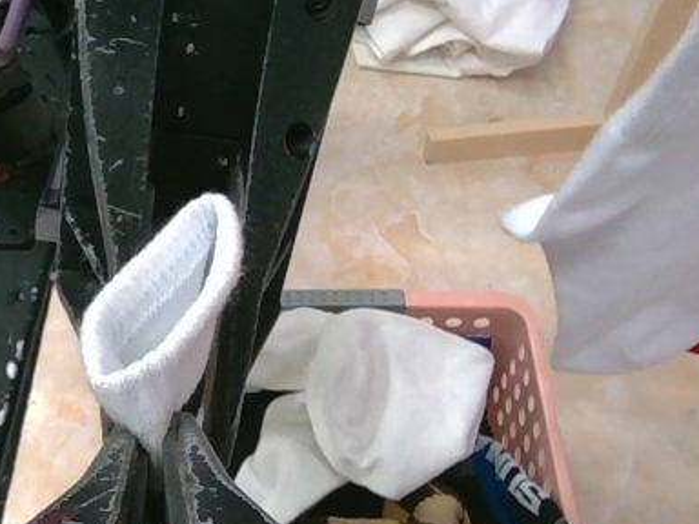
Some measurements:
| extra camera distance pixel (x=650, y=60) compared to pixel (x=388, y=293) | 13.5cm |
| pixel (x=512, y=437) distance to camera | 43.6cm |
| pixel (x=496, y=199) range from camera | 59.3cm |
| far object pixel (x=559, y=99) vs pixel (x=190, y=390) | Pixel (x=559, y=99) |
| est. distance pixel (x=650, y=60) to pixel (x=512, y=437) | 27.9cm |
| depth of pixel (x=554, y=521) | 36.0cm |
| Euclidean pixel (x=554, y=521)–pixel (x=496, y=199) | 28.1cm |
